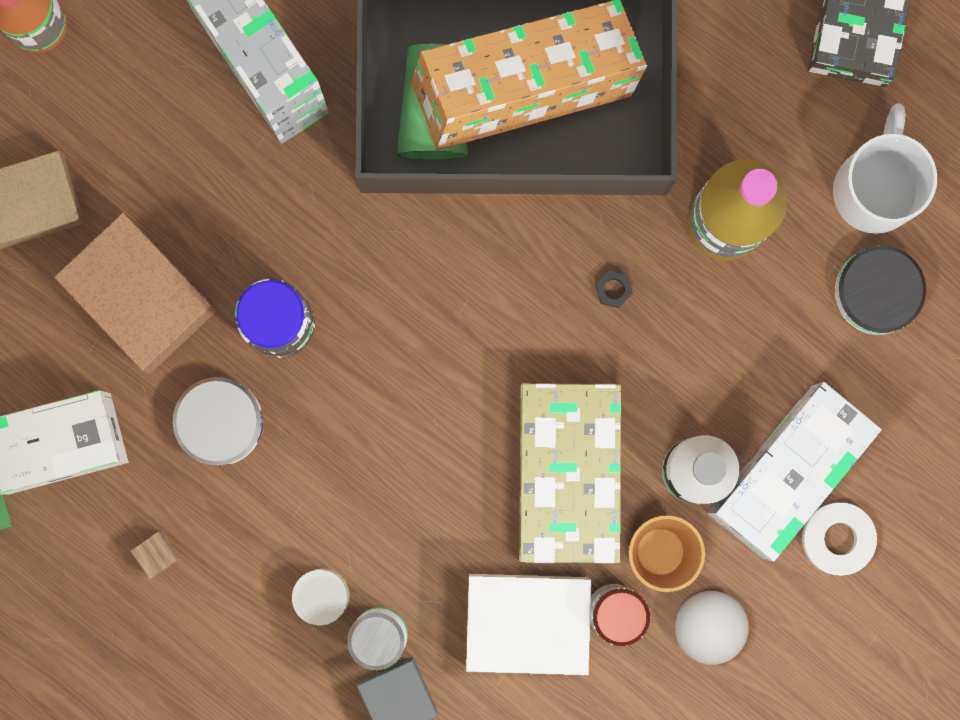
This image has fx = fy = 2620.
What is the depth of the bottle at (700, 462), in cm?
242.4
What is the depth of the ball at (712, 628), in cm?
247.6
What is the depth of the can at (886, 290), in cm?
253.3
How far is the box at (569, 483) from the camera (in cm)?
248.8
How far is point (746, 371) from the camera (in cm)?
256.1
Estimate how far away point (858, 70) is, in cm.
251.6
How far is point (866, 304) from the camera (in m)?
2.53
